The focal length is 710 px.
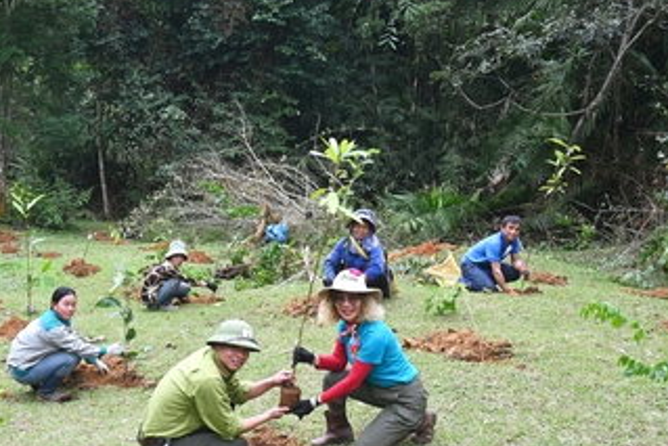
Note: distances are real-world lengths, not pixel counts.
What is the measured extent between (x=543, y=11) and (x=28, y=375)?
482 inches

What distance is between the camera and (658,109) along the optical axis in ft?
43.0

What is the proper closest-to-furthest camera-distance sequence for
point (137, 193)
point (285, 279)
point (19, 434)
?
1. point (19, 434)
2. point (285, 279)
3. point (137, 193)

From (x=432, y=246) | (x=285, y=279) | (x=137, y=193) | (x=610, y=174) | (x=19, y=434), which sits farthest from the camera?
(x=137, y=193)

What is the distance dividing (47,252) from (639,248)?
9.80 m

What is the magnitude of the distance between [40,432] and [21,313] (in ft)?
12.5

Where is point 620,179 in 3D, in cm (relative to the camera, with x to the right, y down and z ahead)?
(525, -79, 1384)

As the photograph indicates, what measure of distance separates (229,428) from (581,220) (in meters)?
10.4

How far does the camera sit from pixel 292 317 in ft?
25.1

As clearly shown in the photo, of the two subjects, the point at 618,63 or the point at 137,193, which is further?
the point at 137,193

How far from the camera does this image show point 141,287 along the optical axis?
8.62m

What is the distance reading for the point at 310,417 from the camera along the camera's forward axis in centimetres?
492

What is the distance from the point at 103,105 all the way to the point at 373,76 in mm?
6584

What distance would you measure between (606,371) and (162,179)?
12034mm

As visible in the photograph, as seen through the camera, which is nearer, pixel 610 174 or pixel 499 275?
pixel 499 275

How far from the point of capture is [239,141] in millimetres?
15788

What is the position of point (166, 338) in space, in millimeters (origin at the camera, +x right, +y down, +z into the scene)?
(-1724, 1181, 7119)

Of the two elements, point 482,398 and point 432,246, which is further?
point 432,246

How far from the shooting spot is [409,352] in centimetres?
629

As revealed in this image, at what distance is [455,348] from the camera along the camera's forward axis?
247 inches

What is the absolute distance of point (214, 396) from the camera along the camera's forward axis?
3811mm

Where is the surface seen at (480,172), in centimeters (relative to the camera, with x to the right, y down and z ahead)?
(304, -104, 1548)

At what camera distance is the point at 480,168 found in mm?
15455
